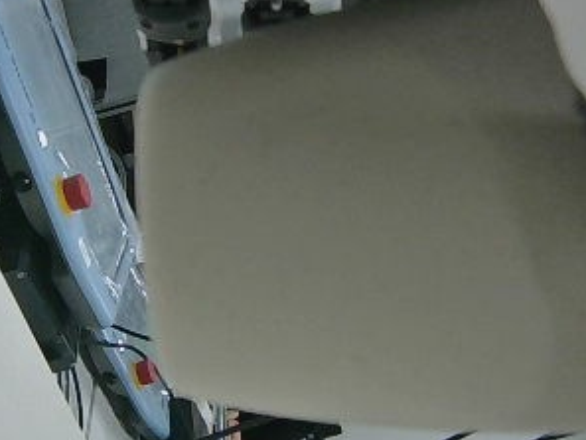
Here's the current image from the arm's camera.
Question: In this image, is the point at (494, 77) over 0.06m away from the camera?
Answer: Yes

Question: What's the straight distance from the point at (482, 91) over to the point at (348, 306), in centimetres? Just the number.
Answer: 3.2

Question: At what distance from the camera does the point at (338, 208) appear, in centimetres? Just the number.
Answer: 11.6

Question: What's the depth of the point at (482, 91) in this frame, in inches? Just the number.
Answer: 4.4

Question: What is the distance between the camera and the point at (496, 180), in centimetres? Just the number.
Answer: 11.2

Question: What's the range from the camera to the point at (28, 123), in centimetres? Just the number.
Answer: 69.4

